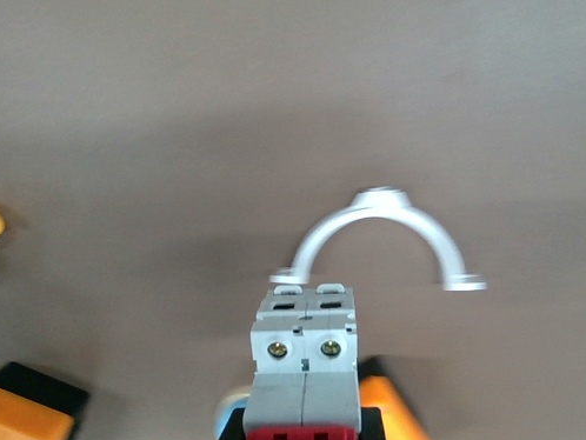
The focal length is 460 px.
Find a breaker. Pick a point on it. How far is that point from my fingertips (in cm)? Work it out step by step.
Where the fingertips would meet: at (305, 431), depth ~ 16.4 cm
Breaker: at (305, 411), depth ~ 13.6 cm
Ahead = object depth - fingertip depth = 13.6 - 16.4 = -2.8 cm
Right of the fingertips ~ 0.2 cm
Down from the fingertips ~ -1.6 cm
Distance = sqrt(ahead**2 + right**2 + down**2) = sqrt((-2.8)**2 + 0.2**2 + (-1.6)**2) = 3.2 cm
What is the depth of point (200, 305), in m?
0.37
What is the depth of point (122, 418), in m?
0.41
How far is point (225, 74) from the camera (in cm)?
30.5
